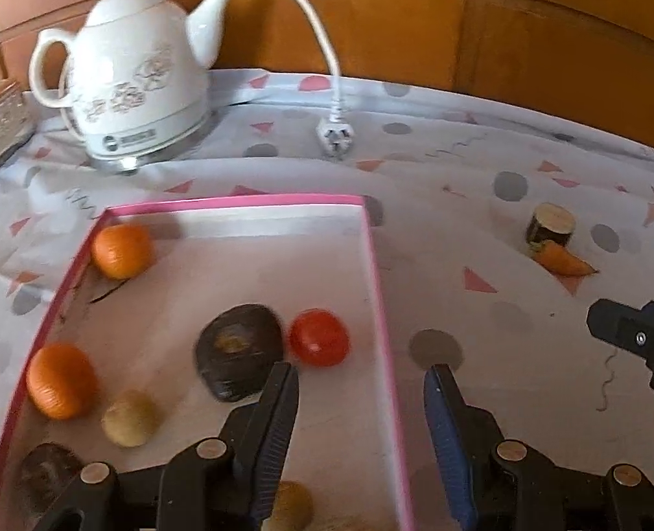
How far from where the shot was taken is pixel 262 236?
27.2 centimetres

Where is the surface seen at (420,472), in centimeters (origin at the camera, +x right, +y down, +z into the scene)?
(4.1, 9.5, 16.2)

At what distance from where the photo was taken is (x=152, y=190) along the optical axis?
0.999 ft

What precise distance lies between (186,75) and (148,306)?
230mm

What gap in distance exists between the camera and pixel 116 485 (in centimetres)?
6.6

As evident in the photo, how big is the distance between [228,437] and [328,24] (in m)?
0.446

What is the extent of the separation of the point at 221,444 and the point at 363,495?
0.104 meters

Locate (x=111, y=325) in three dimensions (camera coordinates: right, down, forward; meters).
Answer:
(-0.134, 0.036, 0.219)

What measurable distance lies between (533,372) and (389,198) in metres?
0.161

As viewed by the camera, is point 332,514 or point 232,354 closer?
point 332,514

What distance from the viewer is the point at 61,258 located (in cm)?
26.4

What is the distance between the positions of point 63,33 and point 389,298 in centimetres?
40.6

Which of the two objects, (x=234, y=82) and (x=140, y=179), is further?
(x=234, y=82)

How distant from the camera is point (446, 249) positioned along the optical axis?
266 millimetres

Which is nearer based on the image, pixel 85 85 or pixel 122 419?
pixel 122 419

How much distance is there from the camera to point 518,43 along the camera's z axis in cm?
36.5

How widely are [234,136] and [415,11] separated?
243 millimetres

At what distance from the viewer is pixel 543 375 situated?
0.198 metres

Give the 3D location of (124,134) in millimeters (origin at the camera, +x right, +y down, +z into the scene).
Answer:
(-194, -123, 329)

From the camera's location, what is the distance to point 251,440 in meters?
0.082

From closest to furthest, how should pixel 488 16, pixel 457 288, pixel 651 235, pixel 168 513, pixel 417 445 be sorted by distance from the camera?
1. pixel 168 513
2. pixel 417 445
3. pixel 457 288
4. pixel 651 235
5. pixel 488 16

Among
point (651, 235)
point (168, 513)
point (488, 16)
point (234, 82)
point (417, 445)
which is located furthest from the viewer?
point (234, 82)

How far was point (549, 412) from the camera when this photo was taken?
0.181 m
